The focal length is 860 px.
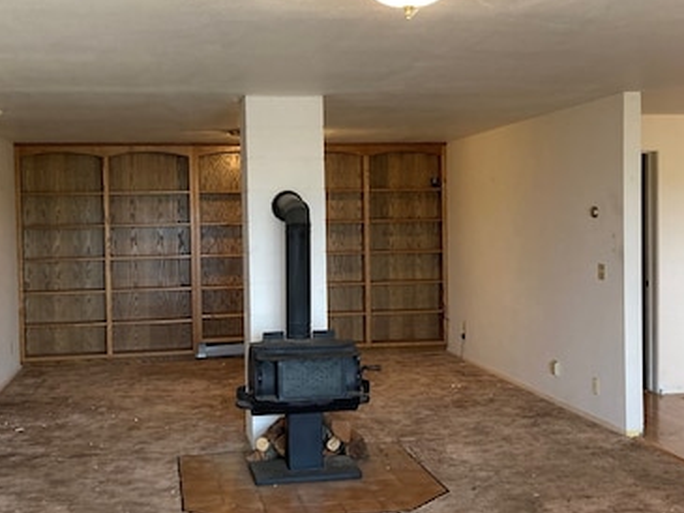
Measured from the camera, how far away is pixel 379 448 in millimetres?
5334

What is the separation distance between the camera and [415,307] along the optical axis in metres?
9.46

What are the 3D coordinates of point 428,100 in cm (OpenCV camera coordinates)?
(57, -103, 570)

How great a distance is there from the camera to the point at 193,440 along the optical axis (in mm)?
5606

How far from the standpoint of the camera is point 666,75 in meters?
4.84

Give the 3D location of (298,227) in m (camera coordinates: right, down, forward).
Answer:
(-0.25, -0.17, 4.93)

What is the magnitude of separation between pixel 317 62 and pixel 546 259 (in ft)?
10.3

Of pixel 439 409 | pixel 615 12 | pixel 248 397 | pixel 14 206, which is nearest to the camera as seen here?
pixel 615 12

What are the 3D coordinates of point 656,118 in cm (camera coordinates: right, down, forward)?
(247, -108, 686)

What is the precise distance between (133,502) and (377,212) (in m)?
5.53

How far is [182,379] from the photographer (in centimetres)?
775

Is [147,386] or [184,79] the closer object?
[184,79]

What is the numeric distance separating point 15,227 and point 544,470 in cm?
587

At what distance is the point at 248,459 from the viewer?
5.08m

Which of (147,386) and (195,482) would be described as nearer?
(195,482)

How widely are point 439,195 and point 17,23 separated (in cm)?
658

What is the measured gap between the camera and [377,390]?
718 cm

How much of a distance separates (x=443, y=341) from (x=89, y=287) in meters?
3.82

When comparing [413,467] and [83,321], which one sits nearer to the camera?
[413,467]

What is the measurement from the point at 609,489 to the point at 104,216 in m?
6.02

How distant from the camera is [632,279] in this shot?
217 inches

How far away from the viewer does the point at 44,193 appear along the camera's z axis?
346 inches

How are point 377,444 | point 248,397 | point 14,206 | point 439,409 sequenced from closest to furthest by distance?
1. point 248,397
2. point 377,444
3. point 439,409
4. point 14,206
